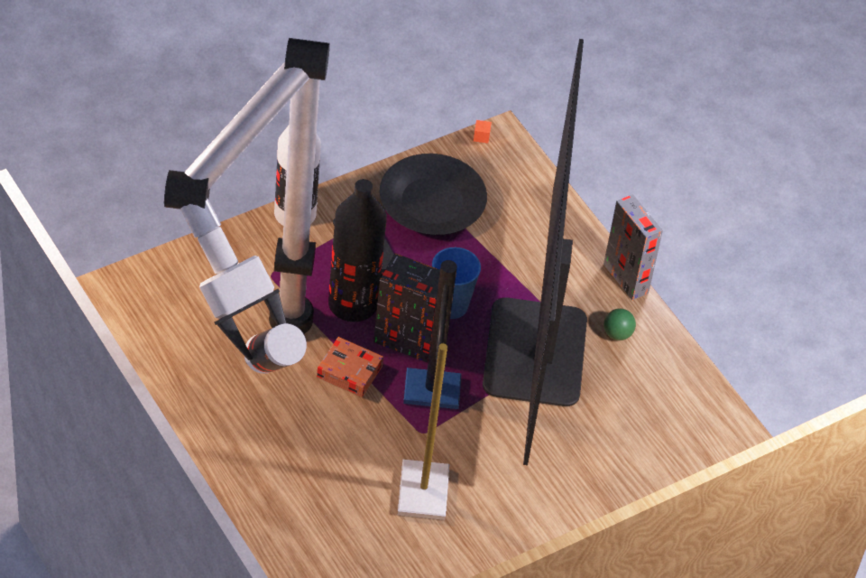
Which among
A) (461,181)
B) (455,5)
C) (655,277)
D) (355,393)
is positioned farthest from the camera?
(455,5)

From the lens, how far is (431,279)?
4.495 m

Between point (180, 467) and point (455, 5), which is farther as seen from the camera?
point (455, 5)

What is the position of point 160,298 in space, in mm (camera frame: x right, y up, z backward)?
(-479, -17, -4645)

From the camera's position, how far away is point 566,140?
437.6 centimetres

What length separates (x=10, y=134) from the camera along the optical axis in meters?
5.779

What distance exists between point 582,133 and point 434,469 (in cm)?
165.0

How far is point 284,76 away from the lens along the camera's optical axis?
161.24 inches

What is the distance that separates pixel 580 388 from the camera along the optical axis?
4.583 metres

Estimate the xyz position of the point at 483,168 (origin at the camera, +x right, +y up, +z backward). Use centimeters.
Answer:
(9.3, 22.3, -490.4)

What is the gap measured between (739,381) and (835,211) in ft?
1.798

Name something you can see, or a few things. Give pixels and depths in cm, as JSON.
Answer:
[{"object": "ball", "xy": [620, 324], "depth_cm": 462.8}, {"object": "block", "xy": [482, 131], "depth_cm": 492.4}]

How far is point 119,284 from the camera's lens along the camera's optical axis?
4659 mm

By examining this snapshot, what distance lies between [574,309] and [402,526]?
561 mm

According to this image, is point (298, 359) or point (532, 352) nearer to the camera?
point (298, 359)

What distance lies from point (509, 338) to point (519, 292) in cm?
11.6

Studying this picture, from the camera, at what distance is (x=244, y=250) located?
15.520 ft

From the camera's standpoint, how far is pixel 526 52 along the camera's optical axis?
19.903ft
